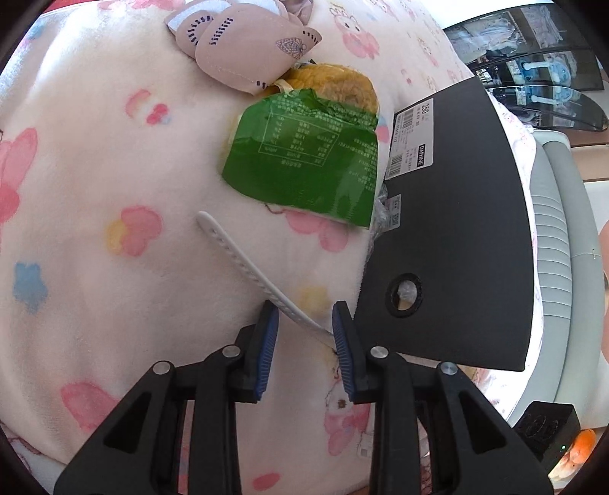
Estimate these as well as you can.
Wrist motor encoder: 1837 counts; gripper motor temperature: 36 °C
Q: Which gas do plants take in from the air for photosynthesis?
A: Plants take in carbon dioxide for photosynthesis.
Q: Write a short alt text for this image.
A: A black two-fingered gripper reaches over a pale patterned blanket with a green packet, a thin white strip and a flat black object on it.
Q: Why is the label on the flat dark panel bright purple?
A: The label on the dark panel isn't purple; it is white with black printing.
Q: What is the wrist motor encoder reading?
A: 1837 counts
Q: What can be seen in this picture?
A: A robot gripper's two dark fingers are over a soft, pink-patterned blanket where a thin white strip, a green packet, a black panel with a round hole and a pinkish item with dark blue marks are lying.
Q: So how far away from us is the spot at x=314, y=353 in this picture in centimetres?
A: 12.5 cm
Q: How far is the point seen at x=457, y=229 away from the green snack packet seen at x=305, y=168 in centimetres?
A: 9.0 cm
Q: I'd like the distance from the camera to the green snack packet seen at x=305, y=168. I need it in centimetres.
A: 10.9 cm
